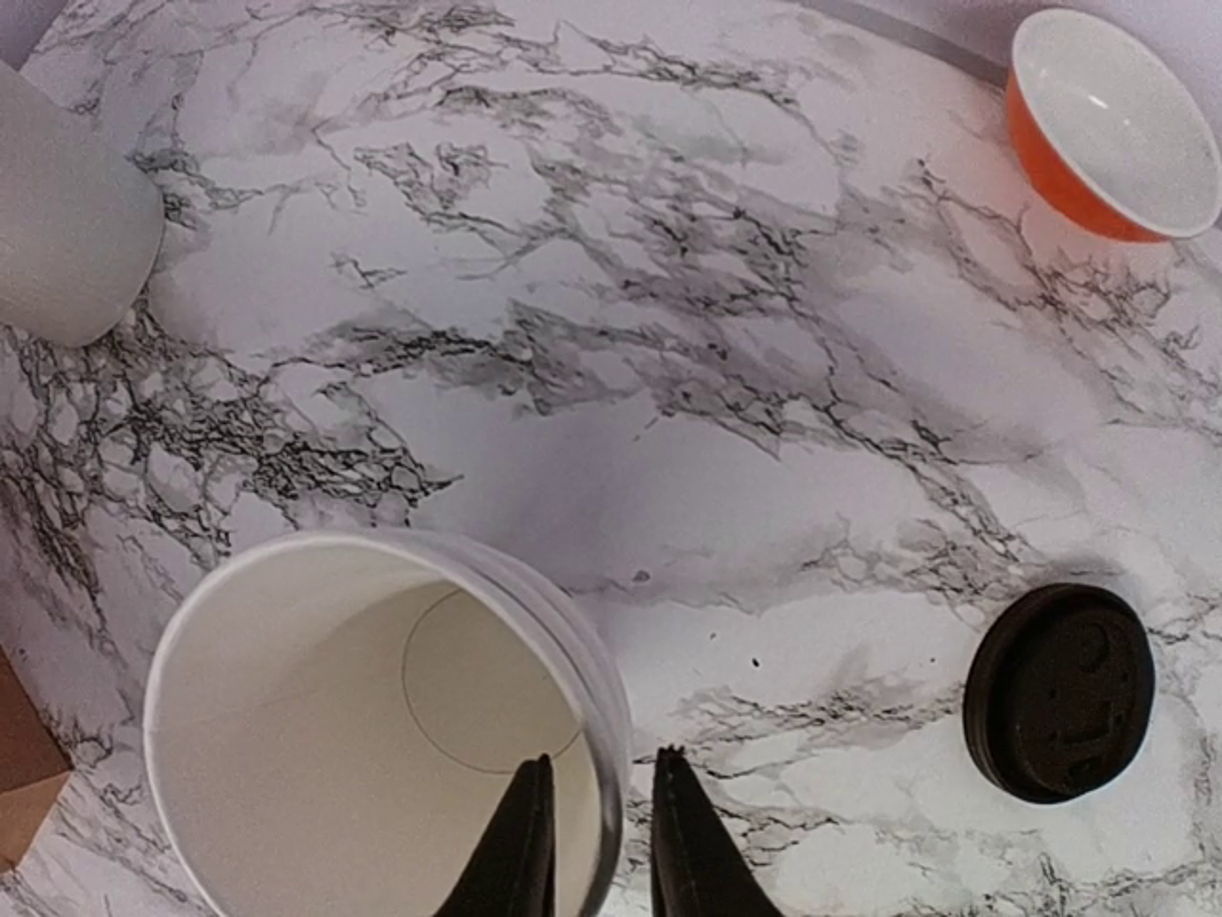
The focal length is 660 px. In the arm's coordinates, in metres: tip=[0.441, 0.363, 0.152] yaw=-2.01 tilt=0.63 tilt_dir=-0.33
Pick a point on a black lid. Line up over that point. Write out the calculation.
Black lid: pixel (1058, 702)
Where the gripper would land: (629, 662)
Error right in the image ≈ 0.160 m
Error up in the image ≈ -0.024 m
Image right, in the arm's axes = (cos(yaw), sin(yaw)) = (cos(-2.01), sin(-2.01)) = (-0.425, -0.905)
Image up, in the arm's axes = (-sin(yaw), cos(yaw)) = (0.905, -0.425)
Move = error right · image right + error up · image up = 0.160 · (-0.425, -0.905) + (-0.024) · (0.905, -0.425) = (-0.090, -0.135) m
New position = tip + move = (0.441, 0.363) + (-0.090, -0.135) = (0.351, 0.228) m
Length of the move = √((-0.090)² + (-0.135)²) = 0.162 m
Lined up to begin with (within 0.02 m)? 0.162 ≥ 0.02, so no
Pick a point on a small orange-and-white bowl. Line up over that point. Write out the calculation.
Small orange-and-white bowl: pixel (1114, 142)
Where the gripper would land: (629, 662)
Error right in the image ≈ 0.240 m
Error up in the image ≈ 0.216 m
Image right, in the arm's axes = (cos(yaw), sin(yaw)) = (cos(-2.01), sin(-2.01)) = (-0.425, -0.905)
Image up, in the arm's axes = (-sin(yaw), cos(yaw)) = (0.905, -0.425)
Move = error right · image right + error up · image up = 0.240 · (-0.425, -0.905) + 0.216 · (0.905, -0.425) = (0.093, -0.309) m
New position = tip + move = (0.441, 0.363) + (0.093, -0.309) = (0.534, 0.054) m
Length of the move = √(0.093² + (-0.309)²) = 0.323 m
Lined up to begin with (within 0.02 m)? 0.323 ≥ 0.02, so no
